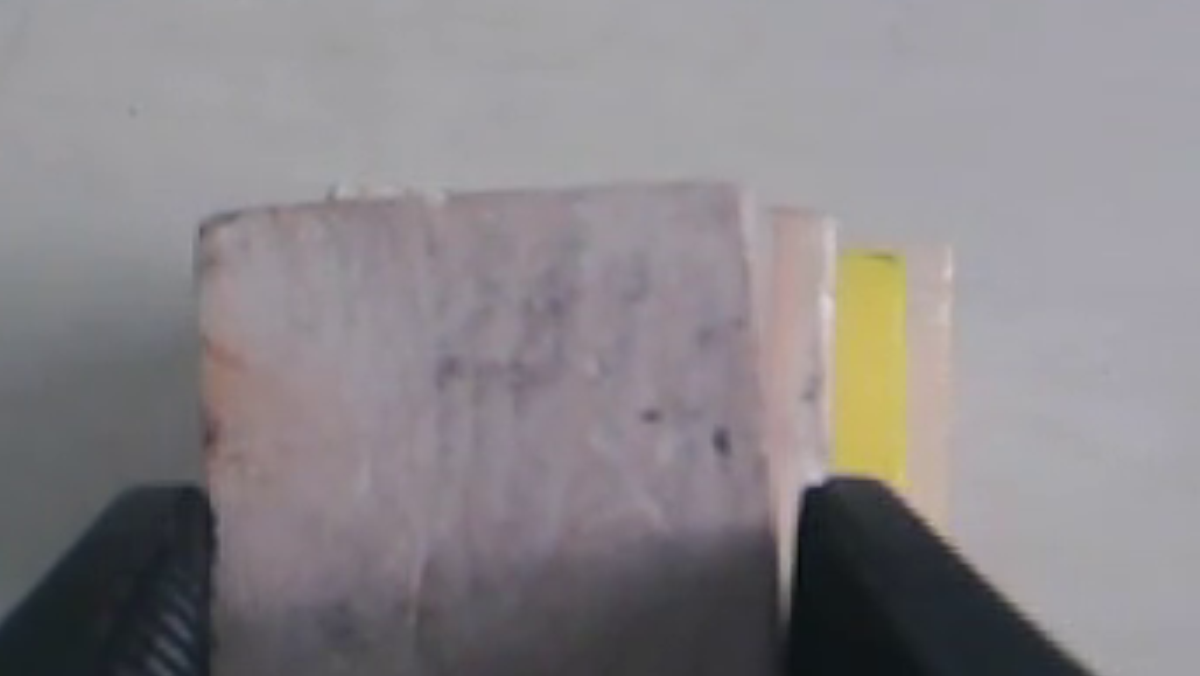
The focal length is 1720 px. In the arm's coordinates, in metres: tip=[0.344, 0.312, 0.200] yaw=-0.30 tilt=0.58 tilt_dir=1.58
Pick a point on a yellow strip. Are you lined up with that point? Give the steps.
Yellow strip: at (872, 278)
Spot straight below the gripper: (502, 615)
Error right in the picture ≈ 0.031 m
Error up in the picture ≈ 0.033 m
Picture right, in the arm's axes = (cos(yaw), sin(yaw)) = (cos(-0.30), sin(-0.30)) = (0.955, -0.296)
Picture up, in the arm's axes = (-sin(yaw), cos(yaw)) = (0.296, 0.955)
Move = error right · picture right + error up · picture up = 0.031 · (0.955, -0.296) + 0.033 · (0.296, 0.955) = (0.039, 0.022) m
Goal = tip + move = (0.344, 0.312) + (0.039, 0.022) = (0.383, 0.334) m
Distance to move = √(0.039² + 0.022²) = 0.045 m
Lined up (within 0.02 m)? 0.045 ≥ 0.02, so no
